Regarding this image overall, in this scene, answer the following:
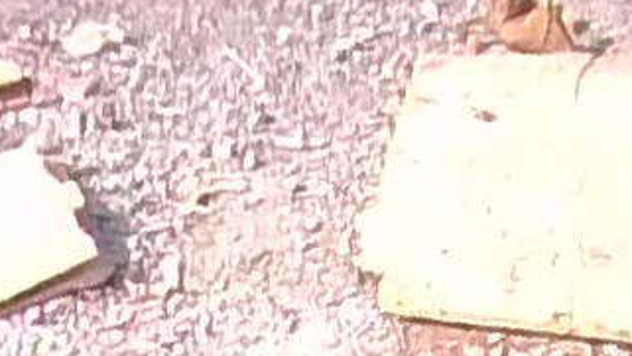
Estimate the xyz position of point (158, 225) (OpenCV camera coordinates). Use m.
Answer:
(-0.126, 0.038, 0.966)

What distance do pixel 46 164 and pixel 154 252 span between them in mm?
139

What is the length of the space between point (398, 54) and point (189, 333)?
51.3 cm

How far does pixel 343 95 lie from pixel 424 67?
0.331 ft

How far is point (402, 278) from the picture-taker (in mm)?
885

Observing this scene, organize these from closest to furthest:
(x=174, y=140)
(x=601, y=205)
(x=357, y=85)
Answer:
(x=601, y=205) < (x=174, y=140) < (x=357, y=85)

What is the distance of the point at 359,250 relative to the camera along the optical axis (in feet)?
3.038

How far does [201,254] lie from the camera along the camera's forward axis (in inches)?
36.83

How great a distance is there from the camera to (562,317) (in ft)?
2.781

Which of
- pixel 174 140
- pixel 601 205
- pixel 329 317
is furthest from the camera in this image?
pixel 174 140

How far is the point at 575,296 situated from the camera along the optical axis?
2.829ft

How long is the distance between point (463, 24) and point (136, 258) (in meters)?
0.545

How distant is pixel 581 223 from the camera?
93.8 cm

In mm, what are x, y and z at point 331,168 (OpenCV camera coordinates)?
(14, -9, 1041)

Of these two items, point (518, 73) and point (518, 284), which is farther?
point (518, 73)

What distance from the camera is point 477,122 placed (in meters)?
1.068

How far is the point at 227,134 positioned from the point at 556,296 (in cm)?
35.7

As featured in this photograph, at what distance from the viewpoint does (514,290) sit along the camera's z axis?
87.1cm

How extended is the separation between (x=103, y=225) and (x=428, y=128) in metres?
0.296

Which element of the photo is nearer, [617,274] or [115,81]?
[617,274]

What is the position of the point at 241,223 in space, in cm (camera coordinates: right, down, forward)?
(-6.1, 3.7, 97.9)

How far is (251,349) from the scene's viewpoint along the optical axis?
0.832 meters

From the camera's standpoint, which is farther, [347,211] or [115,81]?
[115,81]
